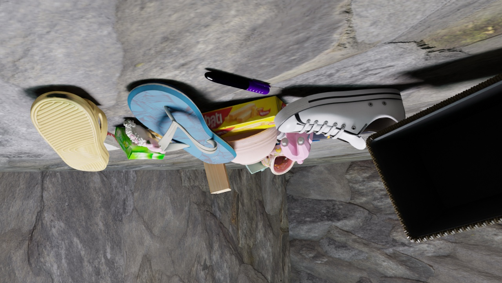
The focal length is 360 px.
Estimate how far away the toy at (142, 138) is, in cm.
82.7
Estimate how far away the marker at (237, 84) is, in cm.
54.0
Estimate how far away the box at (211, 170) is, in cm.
95.5
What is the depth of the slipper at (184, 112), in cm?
64.9
